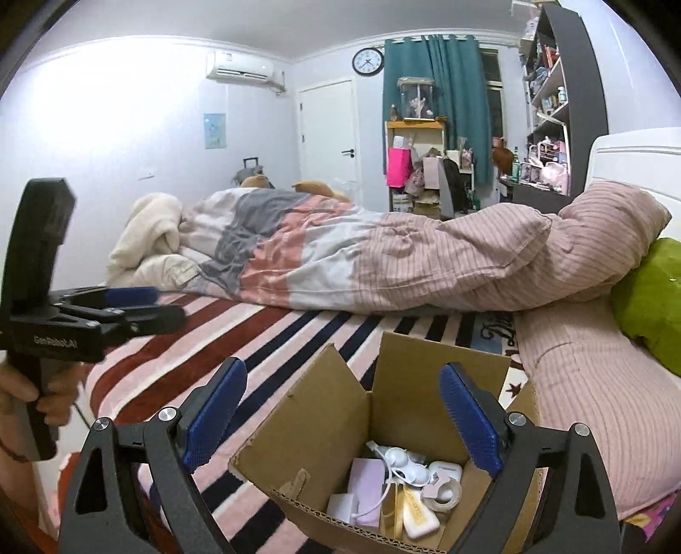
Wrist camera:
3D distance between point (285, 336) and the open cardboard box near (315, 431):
33.9 centimetres
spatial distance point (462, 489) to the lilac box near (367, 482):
10.3 centimetres
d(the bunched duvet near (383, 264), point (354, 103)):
299.4 centimetres
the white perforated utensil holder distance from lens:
no white perforated utensil holder in view
